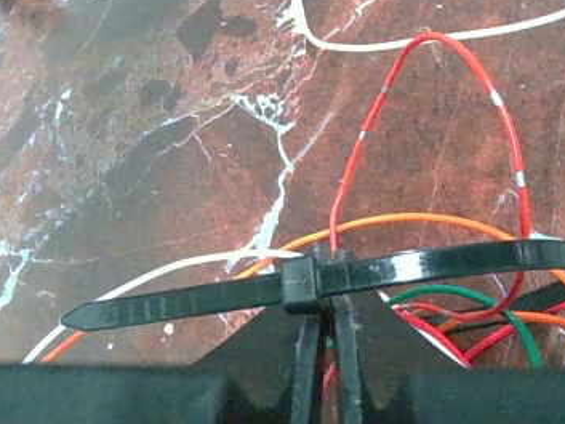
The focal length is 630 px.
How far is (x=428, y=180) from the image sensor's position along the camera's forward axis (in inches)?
6.71

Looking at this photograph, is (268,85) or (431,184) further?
(268,85)

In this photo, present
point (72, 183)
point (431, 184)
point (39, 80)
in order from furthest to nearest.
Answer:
point (39, 80) → point (72, 183) → point (431, 184)

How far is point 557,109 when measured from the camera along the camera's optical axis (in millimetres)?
157

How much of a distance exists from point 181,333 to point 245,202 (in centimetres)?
4.5

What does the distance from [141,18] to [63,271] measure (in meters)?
0.12

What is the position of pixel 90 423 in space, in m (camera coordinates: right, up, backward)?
(-0.010, -0.011, -0.034)

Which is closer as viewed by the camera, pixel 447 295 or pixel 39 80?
pixel 447 295

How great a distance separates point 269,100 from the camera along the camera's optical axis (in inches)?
8.45

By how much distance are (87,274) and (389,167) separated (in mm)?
119

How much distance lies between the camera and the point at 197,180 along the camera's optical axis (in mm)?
219

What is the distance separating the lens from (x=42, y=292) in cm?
24.1

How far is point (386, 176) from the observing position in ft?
0.58

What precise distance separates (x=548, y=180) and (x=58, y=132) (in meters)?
0.21

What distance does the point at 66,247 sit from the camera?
24.3cm

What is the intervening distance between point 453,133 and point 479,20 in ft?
0.13

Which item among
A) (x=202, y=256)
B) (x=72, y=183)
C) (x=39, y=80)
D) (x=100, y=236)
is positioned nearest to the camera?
(x=202, y=256)

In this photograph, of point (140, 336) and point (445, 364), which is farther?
point (140, 336)

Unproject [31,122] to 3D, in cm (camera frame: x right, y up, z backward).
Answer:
(-11.3, 4.1, -29.1)

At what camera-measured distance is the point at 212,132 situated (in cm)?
22.4

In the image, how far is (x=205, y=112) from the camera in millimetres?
230

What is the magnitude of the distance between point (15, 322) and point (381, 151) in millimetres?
153

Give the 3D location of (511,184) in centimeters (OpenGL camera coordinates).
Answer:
(5.9, 0.7, -15.6)
